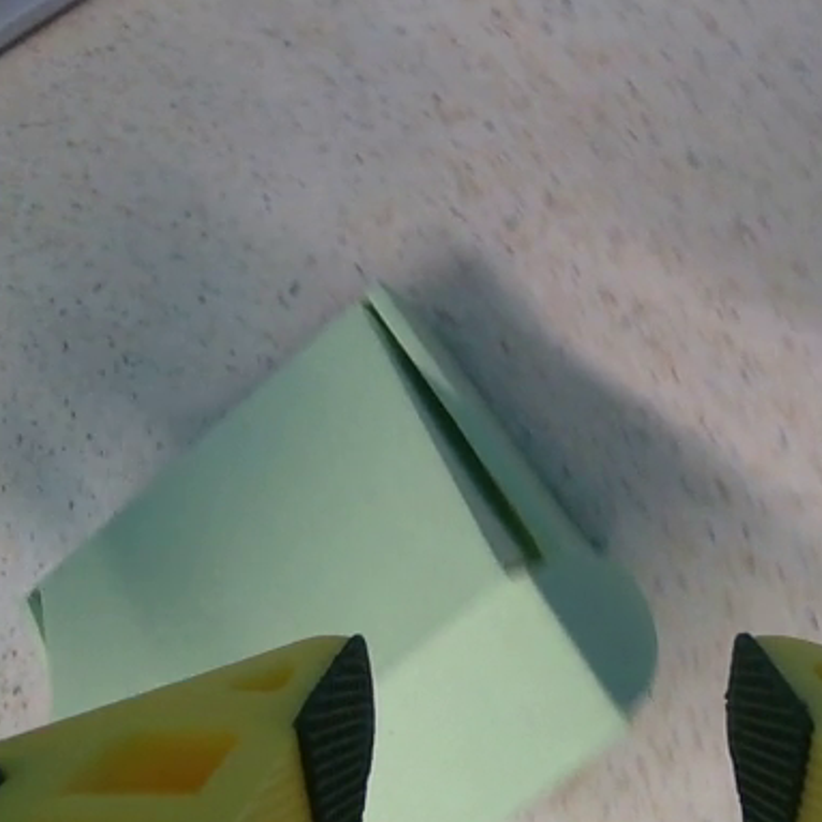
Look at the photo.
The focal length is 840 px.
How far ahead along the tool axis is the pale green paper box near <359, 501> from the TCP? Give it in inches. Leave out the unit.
4
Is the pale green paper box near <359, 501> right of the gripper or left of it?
left
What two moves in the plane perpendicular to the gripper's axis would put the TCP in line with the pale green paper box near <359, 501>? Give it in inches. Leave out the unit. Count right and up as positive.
(-2, -2)
